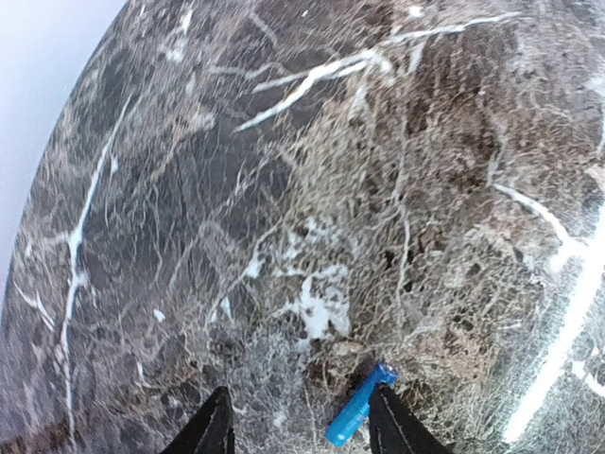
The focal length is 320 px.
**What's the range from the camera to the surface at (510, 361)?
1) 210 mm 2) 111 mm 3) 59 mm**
2

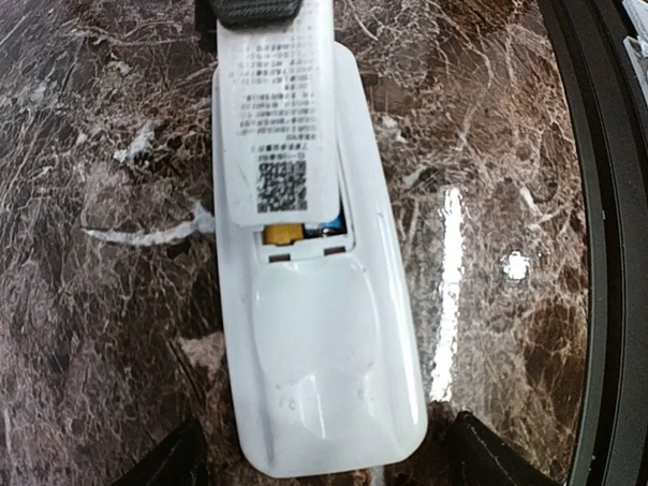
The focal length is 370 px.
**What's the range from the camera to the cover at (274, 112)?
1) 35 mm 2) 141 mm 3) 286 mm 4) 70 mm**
4

